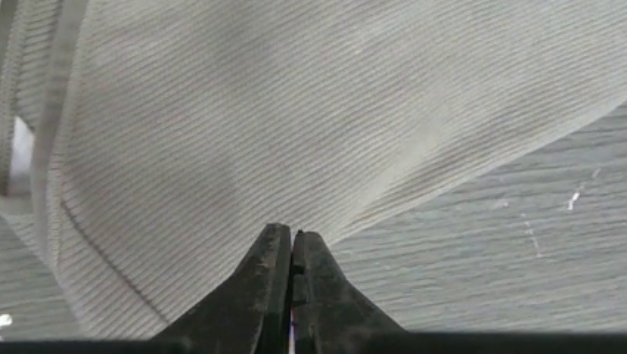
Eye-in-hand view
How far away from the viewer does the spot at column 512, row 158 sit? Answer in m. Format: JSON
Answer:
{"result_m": 0.197}
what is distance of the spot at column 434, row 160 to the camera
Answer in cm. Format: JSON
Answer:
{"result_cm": 19.3}
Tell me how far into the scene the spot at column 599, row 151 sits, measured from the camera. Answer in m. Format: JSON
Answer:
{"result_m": 0.217}
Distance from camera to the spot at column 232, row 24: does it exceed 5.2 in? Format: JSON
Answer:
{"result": true}
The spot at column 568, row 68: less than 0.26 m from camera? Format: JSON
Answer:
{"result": true}
